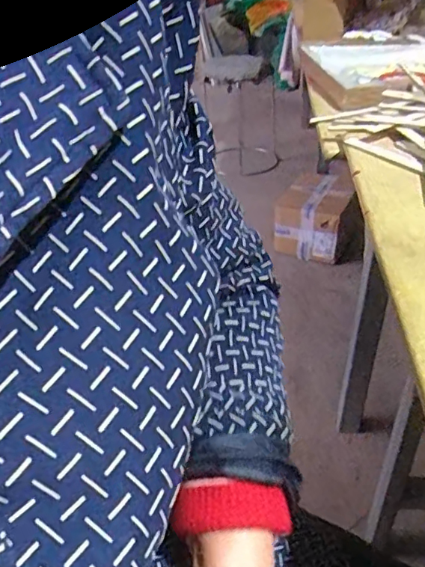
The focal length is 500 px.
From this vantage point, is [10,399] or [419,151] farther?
[419,151]

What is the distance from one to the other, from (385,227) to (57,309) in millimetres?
360

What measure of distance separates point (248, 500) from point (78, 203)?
0.189 m

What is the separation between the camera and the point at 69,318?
160 millimetres

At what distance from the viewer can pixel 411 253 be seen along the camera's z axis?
0.413m

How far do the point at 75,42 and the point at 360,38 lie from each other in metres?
1.154

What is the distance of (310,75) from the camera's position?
0.881 m

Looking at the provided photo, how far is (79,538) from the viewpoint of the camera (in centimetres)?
14.6

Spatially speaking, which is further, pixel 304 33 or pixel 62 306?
pixel 304 33

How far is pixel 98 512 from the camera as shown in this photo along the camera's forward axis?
5.88 inches

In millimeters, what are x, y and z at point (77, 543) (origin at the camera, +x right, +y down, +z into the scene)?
(-39, 76, 145)

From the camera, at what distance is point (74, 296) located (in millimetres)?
164

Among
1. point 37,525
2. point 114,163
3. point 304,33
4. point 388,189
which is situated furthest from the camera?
point 304,33

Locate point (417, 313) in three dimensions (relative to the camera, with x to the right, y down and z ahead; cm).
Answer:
(14.5, 2.2, 34.9)

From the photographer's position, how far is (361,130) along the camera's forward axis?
2.072 ft

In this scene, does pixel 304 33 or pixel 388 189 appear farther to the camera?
pixel 304 33

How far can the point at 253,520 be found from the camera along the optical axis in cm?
27.1

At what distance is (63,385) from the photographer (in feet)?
0.498

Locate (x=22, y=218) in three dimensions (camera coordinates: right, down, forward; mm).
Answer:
(-58, -20, 154)

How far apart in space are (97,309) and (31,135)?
5.8 cm

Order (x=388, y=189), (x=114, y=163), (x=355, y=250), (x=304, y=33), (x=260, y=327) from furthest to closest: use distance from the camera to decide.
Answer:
(x=355, y=250) → (x=304, y=33) → (x=388, y=189) → (x=260, y=327) → (x=114, y=163)

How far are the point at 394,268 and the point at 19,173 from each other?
31.4 cm

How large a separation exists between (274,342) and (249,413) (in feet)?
0.200
